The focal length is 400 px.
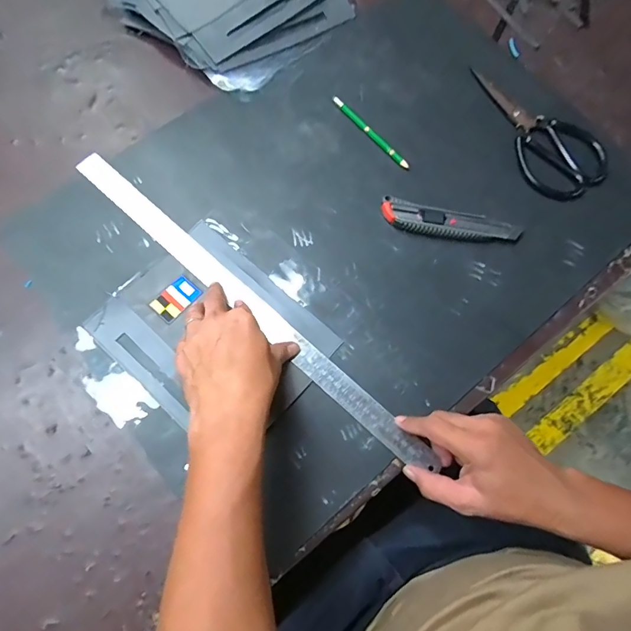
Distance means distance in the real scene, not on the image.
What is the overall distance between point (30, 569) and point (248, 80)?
0.592m

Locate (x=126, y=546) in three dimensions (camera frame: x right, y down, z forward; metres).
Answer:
(-0.174, 0.214, 0.374)

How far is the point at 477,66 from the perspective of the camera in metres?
0.545

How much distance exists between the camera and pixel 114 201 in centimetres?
47.5

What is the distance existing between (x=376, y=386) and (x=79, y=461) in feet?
0.996

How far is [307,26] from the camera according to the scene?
0.573m

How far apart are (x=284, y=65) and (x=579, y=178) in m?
0.409

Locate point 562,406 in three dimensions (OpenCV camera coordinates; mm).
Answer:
(742, 274, 1215)

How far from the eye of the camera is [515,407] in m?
1.218

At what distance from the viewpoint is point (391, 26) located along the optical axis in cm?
57.3

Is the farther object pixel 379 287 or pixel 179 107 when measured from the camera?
pixel 179 107

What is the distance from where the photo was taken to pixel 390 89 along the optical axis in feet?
1.783

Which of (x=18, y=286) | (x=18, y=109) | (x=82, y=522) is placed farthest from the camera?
(x=18, y=109)

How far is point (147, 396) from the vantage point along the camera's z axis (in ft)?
1.363

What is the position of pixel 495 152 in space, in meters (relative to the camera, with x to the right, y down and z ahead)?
(0.229, -0.208, 0.516)

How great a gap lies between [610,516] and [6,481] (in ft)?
1.777

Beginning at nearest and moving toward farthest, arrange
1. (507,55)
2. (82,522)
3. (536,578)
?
1. (536,578)
2. (82,522)
3. (507,55)

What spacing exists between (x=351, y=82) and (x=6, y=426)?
1.866 ft

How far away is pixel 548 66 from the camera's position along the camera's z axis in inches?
22.95

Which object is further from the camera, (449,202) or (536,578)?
(449,202)

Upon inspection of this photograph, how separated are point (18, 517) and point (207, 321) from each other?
0.857 feet

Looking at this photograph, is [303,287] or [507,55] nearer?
[303,287]

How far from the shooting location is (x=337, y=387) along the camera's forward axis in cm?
42.4
